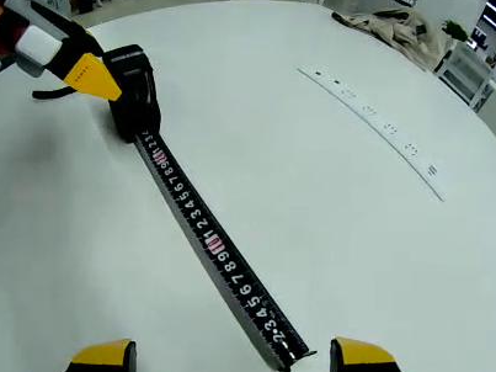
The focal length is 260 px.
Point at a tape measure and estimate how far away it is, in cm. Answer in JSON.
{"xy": [261, 317], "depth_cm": 16.7}
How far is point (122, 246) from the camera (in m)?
0.19
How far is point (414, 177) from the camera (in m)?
0.27
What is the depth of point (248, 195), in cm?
22.8
